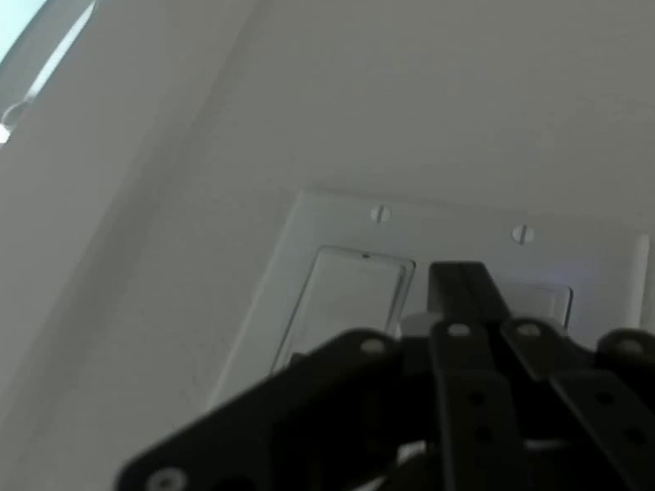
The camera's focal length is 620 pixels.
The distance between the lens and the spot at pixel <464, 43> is 23.9 cm.
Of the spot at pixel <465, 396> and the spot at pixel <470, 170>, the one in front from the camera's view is the spot at pixel <465, 396>.
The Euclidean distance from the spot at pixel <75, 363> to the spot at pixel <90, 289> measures 2.7 cm.
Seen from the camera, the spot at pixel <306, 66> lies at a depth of 25.7 cm.
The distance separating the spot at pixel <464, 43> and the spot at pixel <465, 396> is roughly 17.8 cm.
